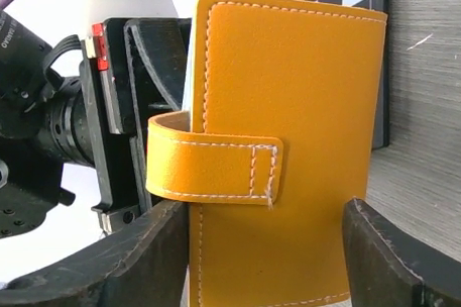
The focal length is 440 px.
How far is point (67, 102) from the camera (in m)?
0.235
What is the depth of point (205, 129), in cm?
12.6
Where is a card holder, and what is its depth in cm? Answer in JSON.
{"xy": [259, 156], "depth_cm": 12.9}
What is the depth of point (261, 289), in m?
0.141
